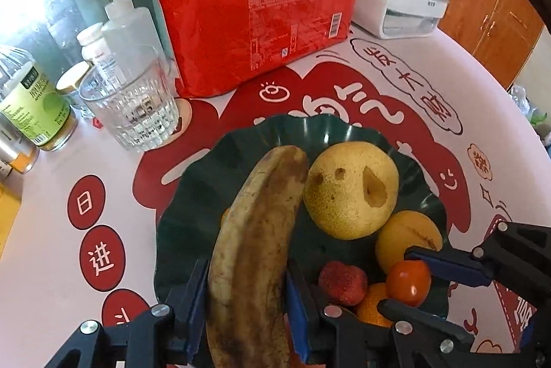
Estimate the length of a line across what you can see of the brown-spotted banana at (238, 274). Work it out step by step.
True span ≈ 3.4 cm
Edges: (208, 273), (284, 277)
Span in the image = √((284 − 208)² + (277 − 273)²) = 76 px
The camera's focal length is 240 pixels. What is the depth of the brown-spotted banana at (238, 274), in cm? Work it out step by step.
Depth = focal length × true span / span in the image = 240 × 3.4 / 76 = 10.7 cm
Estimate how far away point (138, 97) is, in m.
0.179
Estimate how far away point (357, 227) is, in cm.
14.0
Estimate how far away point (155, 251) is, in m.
0.193
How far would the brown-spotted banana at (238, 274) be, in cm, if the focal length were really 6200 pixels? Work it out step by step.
Depth = focal length × true span / span in the image = 6200 × 3.4 / 76 = 277.4 cm
